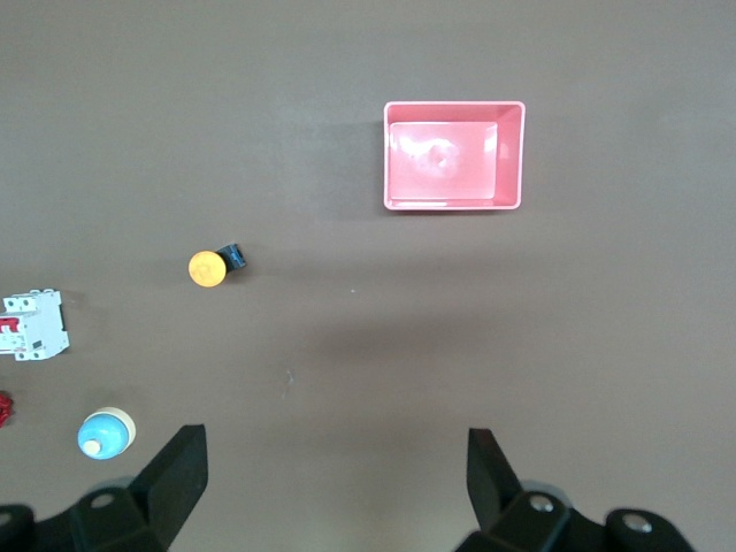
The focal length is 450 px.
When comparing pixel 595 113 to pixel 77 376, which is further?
pixel 77 376

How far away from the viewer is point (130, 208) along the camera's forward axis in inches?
20.98

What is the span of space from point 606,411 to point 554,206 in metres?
0.286

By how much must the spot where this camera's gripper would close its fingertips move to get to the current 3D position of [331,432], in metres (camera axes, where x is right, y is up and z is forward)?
(-0.041, -0.147, 0.429)

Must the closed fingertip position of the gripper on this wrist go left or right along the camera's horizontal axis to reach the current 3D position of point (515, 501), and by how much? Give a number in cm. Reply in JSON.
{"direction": "right", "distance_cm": 4.6}

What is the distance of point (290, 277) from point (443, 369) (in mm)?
229

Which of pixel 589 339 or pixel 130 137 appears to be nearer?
pixel 130 137

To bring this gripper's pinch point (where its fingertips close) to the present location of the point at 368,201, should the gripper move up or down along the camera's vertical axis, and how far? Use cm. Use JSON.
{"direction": "up", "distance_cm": 15.1}

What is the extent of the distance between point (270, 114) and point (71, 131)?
23.4 centimetres

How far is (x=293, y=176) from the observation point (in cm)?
53.0

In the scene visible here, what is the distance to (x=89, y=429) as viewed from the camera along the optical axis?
1.801 feet

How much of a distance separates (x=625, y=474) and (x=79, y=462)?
29.36 inches

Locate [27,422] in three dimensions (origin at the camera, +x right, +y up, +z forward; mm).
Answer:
(-455, -192, 583)

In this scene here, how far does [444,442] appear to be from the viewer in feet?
1.959

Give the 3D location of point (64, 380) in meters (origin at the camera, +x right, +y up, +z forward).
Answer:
(-0.398, -0.133, 0.573)

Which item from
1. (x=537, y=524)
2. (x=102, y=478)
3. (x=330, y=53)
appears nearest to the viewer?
(x=537, y=524)

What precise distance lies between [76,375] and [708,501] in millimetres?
878

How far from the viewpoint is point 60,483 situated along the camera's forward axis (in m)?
0.601

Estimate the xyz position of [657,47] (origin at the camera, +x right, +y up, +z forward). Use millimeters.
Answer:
(330, 265, 508)

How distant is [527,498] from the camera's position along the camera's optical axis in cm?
10.7

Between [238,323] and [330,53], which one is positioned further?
[238,323]

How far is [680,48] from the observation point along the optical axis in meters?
0.509

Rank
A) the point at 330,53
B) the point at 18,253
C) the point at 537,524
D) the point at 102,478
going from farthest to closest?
the point at 102,478, the point at 18,253, the point at 330,53, the point at 537,524

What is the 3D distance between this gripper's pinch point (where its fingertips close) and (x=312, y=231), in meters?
0.400

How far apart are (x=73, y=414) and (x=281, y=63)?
0.521m

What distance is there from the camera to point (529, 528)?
9.5 centimetres

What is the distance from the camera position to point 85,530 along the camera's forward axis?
0.093m
